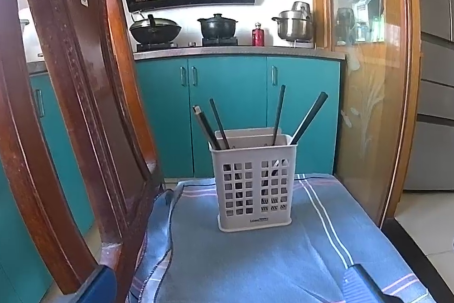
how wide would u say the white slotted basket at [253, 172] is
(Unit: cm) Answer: 13cm.
